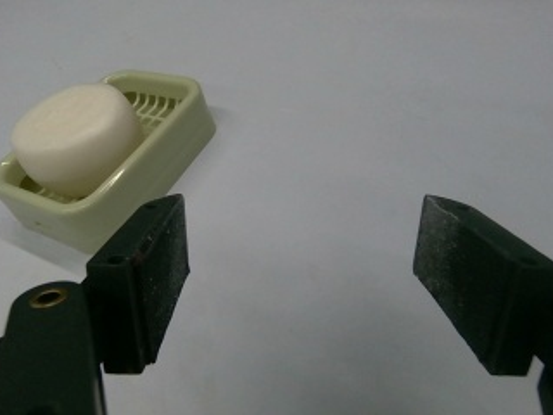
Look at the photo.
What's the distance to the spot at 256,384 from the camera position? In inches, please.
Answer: About 5.9 in.
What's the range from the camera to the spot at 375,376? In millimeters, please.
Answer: Approximately 146 mm.
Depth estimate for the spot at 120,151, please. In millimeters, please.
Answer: Close to 196 mm.
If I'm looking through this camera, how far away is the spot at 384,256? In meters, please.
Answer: 0.178 m or so.
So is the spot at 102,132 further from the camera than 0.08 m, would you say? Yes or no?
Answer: yes
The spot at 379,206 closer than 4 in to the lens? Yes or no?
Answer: no
